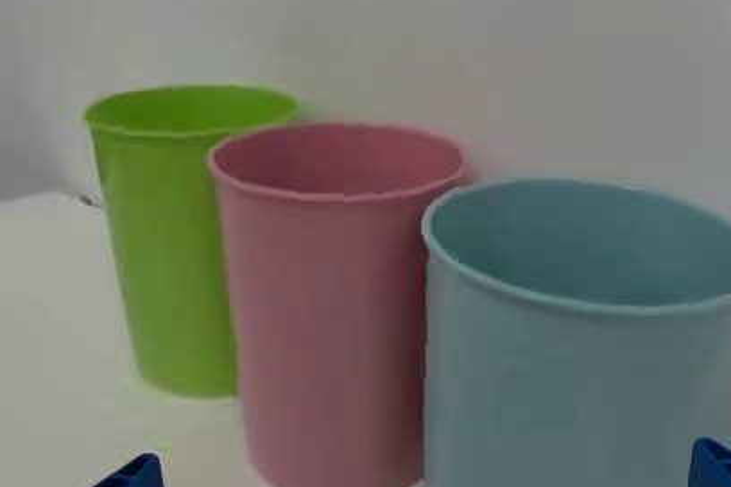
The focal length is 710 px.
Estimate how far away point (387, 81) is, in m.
0.523
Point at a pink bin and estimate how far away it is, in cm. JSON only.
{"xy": [326, 256], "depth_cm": 39.4}
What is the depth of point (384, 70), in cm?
52.2
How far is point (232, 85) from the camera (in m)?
0.626
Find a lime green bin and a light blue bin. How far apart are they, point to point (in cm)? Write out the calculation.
Lime green bin: at (160, 197), depth: about 49.7 cm
Light blue bin: at (572, 373), depth: about 29.3 cm
Offset across the image: about 26.5 cm
Depth offset = 49.7 - 29.3 = 20.4 cm
Straight-line distance = sqrt(offset across the image^2 + depth offset^2) = sqrt(26.5^2 + 20.4^2) = 33.4 cm
